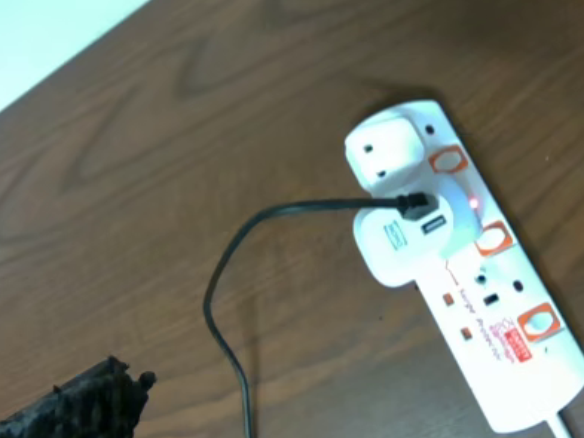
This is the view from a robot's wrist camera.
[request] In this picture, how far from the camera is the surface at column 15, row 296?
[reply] 0.47m
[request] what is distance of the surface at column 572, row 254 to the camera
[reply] 0.27m
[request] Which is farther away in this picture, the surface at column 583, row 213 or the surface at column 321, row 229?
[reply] The surface at column 321, row 229
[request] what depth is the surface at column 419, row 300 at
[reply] 0.31m
